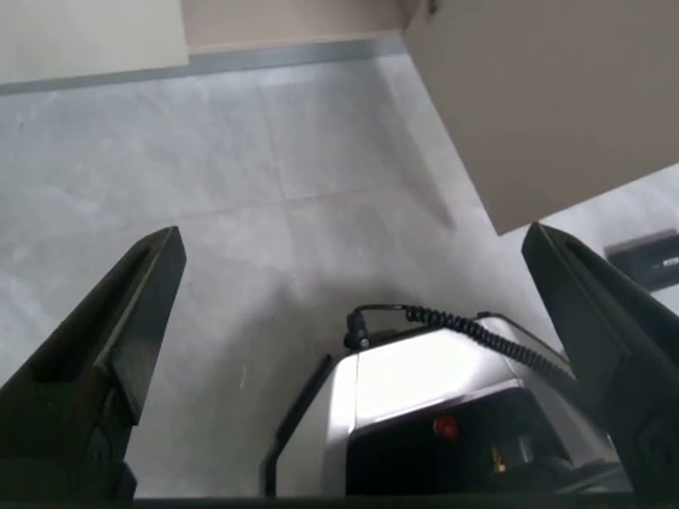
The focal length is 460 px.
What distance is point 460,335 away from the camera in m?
0.570

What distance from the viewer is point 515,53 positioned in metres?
0.595

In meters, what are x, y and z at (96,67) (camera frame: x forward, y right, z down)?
(0.649, -0.350, -0.270)

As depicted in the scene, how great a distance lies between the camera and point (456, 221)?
88.4 cm

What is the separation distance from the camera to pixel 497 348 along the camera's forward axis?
577mm

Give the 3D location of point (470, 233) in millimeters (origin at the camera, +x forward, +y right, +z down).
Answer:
(887, 246, -39)

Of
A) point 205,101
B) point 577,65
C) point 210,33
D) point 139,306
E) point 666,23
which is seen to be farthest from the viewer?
point 205,101

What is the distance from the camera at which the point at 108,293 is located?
12.0 cm

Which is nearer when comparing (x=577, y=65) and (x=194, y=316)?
(x=577, y=65)

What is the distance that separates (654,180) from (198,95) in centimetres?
96.2

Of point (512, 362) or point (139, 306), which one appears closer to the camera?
point (139, 306)

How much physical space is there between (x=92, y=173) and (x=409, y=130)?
0.572 m

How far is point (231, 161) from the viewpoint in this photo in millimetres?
803

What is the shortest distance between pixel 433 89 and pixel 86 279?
63.5cm

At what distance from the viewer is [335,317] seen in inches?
31.05

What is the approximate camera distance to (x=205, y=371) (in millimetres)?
718

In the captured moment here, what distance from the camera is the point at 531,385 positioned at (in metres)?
0.585

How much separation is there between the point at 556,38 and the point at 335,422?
19.77 inches

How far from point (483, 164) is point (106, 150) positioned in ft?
2.009

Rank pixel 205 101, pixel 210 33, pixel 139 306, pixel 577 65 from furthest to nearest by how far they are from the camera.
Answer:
pixel 205 101
pixel 210 33
pixel 577 65
pixel 139 306

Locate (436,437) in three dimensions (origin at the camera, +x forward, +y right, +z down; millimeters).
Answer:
(540, 112, 214)

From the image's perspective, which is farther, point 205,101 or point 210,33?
point 205,101

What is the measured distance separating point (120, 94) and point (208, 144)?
0.558ft
